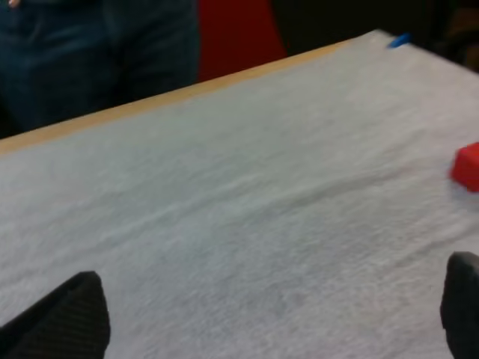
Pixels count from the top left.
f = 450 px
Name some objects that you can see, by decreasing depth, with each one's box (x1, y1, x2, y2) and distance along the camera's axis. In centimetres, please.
1. blue tape: [388, 33, 411, 49], 87.4 cm
2. white tablecloth: [0, 32, 479, 359], 51.5 cm

